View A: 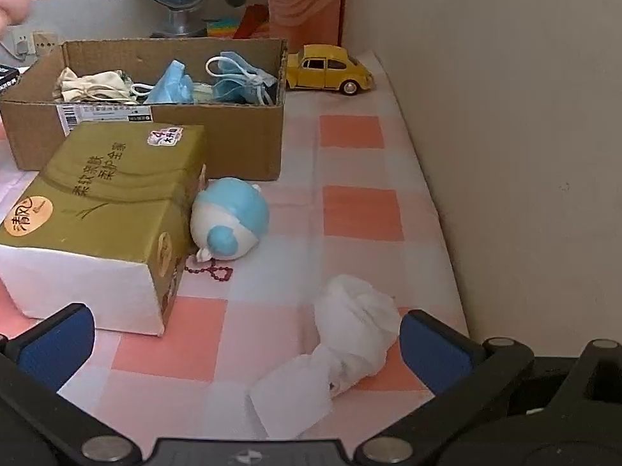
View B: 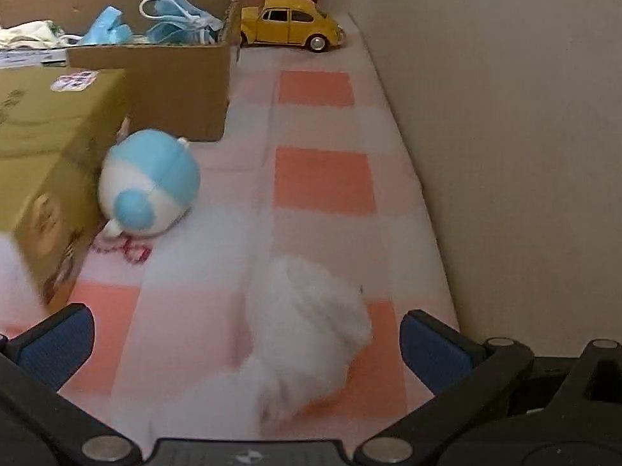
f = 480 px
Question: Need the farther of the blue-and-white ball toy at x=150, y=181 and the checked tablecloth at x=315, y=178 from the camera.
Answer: checked tablecloth

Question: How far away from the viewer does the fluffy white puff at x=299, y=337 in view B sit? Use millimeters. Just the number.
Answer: 139

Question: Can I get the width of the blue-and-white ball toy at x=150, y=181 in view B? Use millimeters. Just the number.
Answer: 48

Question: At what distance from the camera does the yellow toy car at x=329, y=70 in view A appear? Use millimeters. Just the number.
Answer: 472

